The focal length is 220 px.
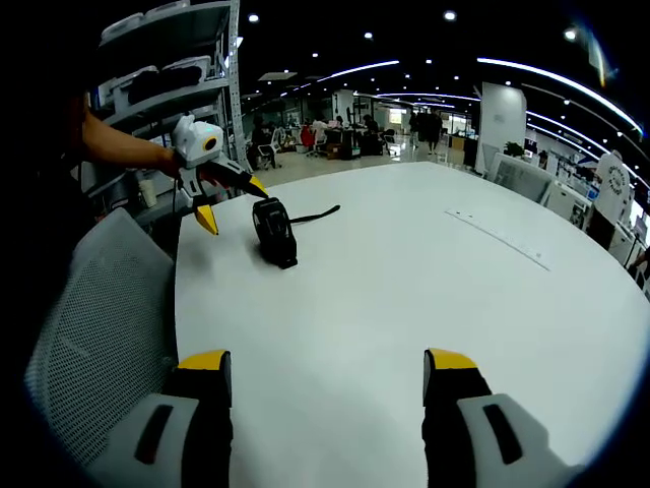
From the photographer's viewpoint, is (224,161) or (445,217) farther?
(445,217)

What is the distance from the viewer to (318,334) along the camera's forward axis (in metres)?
0.218

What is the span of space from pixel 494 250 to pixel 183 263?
0.593m

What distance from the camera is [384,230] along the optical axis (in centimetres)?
39.6

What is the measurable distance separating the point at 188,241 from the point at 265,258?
0.221 meters

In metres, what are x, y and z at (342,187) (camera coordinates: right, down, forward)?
(0.042, -0.190, 0.619)

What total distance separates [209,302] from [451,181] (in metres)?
0.851

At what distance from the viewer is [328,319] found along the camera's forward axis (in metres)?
0.235

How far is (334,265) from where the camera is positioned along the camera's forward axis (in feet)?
1.038

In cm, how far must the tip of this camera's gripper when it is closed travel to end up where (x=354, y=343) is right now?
9.2

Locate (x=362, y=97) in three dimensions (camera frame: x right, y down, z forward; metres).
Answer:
(0.985, -4.553, 5.096)

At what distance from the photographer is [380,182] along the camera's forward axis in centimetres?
65.4

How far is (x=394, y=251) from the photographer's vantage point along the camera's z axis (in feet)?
1.109

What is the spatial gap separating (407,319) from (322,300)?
106mm

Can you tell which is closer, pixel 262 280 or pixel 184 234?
pixel 262 280

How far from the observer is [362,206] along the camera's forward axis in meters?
0.490

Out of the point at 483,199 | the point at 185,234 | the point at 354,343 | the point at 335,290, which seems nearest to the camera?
the point at 354,343

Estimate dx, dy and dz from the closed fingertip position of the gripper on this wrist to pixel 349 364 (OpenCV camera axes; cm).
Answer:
(1.7, 4.8, 6.2)

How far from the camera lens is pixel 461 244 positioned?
34.7cm

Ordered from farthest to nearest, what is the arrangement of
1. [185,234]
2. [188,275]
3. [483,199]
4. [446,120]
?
[446,120] > [483,199] > [185,234] > [188,275]

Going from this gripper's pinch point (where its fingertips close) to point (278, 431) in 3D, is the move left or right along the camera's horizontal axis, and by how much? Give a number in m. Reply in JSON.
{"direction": "left", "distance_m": 0.046}

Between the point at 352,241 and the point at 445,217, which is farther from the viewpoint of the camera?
the point at 445,217

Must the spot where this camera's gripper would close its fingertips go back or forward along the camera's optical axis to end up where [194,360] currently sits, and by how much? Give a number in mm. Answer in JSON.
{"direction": "back", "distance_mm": 40}

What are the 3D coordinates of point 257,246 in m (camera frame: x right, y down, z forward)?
(-0.127, -0.009, 0.370)

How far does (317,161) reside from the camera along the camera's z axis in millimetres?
4487

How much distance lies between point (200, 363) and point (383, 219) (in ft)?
1.359

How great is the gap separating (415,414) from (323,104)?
6925 millimetres
